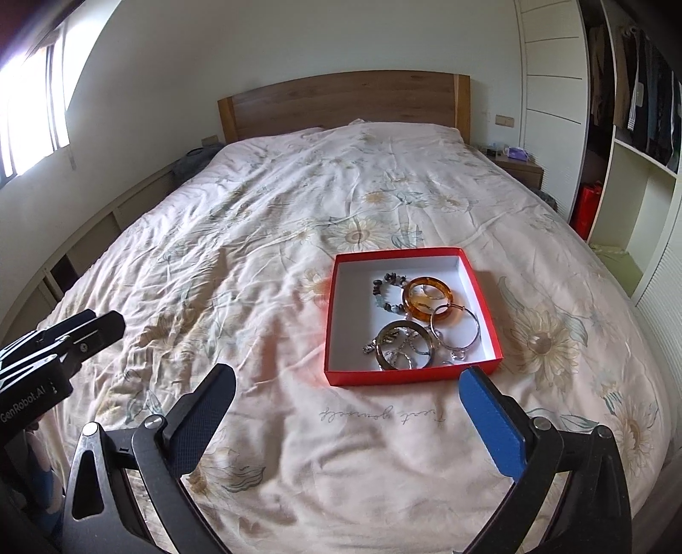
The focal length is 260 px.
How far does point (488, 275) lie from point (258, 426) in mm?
408

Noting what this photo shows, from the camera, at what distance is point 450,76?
1.28 m

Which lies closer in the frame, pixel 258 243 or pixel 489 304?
pixel 489 304

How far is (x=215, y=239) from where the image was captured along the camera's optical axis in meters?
0.58

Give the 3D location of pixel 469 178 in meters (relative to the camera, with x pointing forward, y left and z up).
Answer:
(0.785, -0.424, 0.388)

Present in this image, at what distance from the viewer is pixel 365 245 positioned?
0.49 metres

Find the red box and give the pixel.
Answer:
(409, 377)

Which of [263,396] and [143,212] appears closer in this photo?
[263,396]

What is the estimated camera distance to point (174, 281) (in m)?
0.46

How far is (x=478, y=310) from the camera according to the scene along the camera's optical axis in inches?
12.96

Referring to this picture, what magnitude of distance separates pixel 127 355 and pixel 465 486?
0.50 meters

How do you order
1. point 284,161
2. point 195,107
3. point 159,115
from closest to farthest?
point 284,161 < point 159,115 < point 195,107

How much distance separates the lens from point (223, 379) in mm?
95

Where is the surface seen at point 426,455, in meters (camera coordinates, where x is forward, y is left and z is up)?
(0.214, -0.078, -0.162)

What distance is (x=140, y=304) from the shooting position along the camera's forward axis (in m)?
0.41

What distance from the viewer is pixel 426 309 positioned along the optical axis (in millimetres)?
362

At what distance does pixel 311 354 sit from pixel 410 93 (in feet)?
6.17

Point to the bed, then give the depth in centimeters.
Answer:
[255,255], 50.3 centimeters

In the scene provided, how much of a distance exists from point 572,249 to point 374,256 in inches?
17.34
